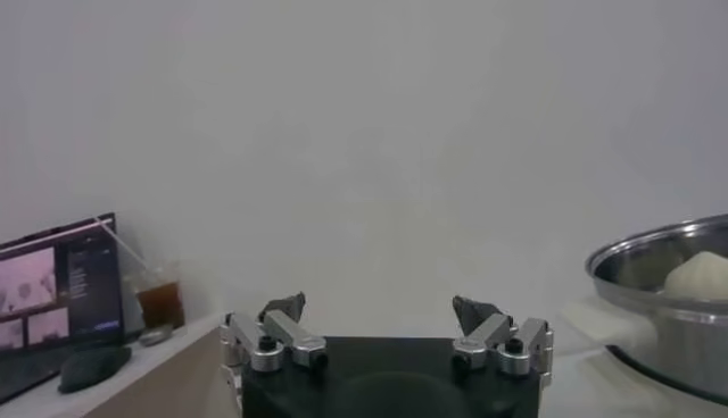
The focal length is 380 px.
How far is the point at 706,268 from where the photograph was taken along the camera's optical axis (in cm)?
37.5

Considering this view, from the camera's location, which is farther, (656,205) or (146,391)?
(146,391)

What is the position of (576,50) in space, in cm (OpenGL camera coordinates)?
(34.7, 26.9, -60.8)

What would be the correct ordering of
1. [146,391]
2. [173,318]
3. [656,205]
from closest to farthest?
[656,205] < [173,318] < [146,391]

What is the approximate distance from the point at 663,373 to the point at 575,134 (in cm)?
43.3

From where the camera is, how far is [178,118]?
713 millimetres

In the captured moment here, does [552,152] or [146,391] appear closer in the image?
[552,152]

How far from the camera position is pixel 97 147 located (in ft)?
2.435

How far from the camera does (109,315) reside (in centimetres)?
70.3

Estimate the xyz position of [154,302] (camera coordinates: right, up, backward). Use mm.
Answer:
(-373, -156, -663)

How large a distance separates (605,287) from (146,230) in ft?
2.497

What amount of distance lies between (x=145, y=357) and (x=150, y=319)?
0.115 meters

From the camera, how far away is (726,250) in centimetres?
41.0

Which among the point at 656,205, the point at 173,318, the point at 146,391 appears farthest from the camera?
the point at 146,391

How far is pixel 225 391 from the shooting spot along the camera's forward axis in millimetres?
727

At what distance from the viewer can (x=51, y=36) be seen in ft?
2.444

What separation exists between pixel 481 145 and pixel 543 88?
136mm

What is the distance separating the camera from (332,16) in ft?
2.185

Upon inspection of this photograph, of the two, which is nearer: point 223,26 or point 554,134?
point 554,134

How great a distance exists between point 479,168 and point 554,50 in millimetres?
227

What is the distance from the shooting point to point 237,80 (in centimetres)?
69.3

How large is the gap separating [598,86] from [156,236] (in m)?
0.837

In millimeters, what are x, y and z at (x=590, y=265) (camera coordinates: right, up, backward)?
(239, -53, -393)
